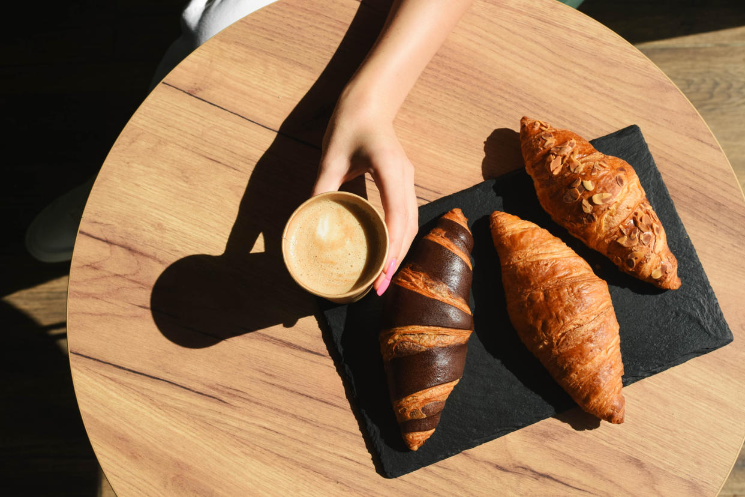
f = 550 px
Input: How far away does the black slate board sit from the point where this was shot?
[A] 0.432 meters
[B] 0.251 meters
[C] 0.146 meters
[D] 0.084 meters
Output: A
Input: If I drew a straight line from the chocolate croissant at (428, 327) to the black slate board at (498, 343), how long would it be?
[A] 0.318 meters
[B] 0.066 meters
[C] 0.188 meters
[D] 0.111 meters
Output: B
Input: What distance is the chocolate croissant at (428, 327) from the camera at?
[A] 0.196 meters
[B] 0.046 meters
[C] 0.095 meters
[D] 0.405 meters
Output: D
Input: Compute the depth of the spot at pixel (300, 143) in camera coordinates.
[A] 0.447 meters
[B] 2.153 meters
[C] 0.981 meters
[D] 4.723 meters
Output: A
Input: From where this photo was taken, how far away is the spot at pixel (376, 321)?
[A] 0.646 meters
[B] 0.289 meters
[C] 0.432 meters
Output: C
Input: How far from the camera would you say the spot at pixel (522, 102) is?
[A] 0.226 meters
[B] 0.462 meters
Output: B
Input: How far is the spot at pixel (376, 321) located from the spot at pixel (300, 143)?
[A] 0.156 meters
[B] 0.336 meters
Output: A
